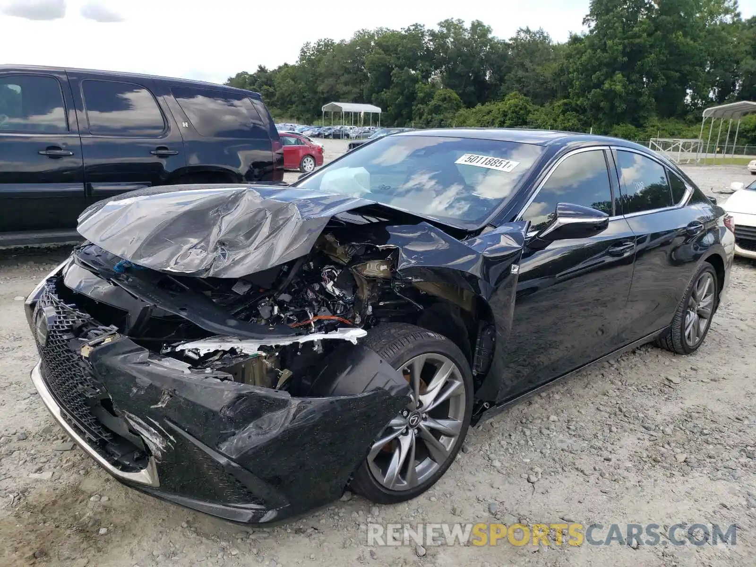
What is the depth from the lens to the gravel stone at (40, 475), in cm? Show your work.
Opposite edges: (28, 476), (52, 474)
True size parallel to the image plane ~ 11.7 cm
Apparent size = sqrt((52 - 28)**2 + (476 - 474)**2) = 24 px
Focal length ~ 580 px
Distance from the camera = focal length * true size / apparent size = 580 * 11.7 / 24 = 282.8 cm
